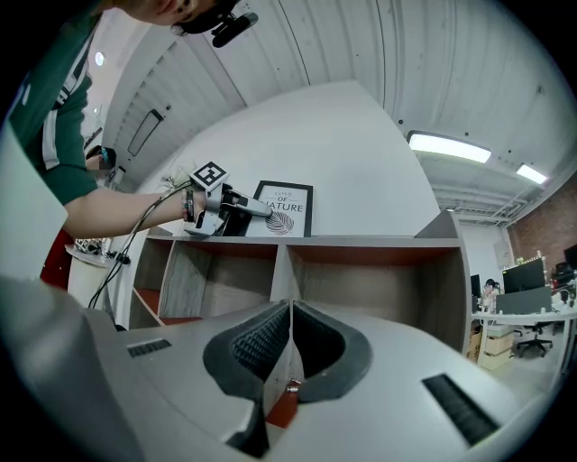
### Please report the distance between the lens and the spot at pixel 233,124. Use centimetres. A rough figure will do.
approx. 95 cm

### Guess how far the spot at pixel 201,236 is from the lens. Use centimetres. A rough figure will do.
approx. 26 cm

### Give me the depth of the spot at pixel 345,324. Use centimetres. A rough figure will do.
approx. 6 cm

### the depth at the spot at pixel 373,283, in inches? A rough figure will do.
approx. 10 in

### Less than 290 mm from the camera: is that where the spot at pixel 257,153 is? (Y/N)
N

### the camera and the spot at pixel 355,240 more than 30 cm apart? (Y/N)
N

